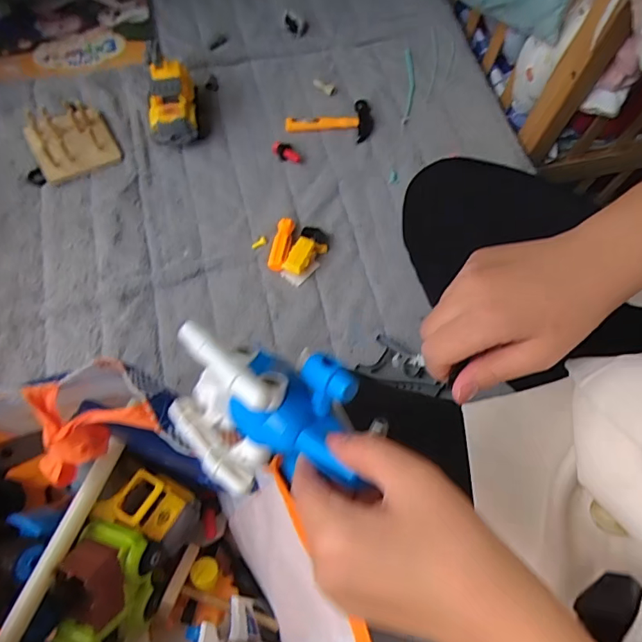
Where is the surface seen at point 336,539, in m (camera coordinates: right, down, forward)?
(0.007, 0.101, 0.216)

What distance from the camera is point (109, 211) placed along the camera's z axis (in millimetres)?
690

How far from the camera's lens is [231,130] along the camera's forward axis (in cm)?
75.6

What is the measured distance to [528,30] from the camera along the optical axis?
0.678 meters

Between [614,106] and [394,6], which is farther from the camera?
[394,6]

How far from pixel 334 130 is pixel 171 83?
25.4 cm

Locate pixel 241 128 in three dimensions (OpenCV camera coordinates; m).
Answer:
(-0.130, -0.312, 0.757)

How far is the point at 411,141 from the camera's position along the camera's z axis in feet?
2.493

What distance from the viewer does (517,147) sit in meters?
0.758

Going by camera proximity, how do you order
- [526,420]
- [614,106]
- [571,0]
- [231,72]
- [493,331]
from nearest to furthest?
[493,331], [526,420], [571,0], [614,106], [231,72]

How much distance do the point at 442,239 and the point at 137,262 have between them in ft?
1.379

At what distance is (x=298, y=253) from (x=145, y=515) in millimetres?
368

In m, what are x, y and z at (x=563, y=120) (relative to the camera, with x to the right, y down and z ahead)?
(0.381, -0.315, 0.733)

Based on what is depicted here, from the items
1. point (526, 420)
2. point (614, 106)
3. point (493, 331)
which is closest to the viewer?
point (493, 331)

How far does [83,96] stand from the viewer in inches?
29.71

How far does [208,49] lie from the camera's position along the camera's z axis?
831 millimetres

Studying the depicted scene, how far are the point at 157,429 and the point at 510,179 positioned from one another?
1.565 ft

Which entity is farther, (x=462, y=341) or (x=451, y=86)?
(x=451, y=86)

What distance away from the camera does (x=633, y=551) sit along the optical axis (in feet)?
0.927

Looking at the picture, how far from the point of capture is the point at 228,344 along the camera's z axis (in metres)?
0.636

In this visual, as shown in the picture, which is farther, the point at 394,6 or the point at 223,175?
the point at 394,6

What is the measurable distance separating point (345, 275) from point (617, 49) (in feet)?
1.521

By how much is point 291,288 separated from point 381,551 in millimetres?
481
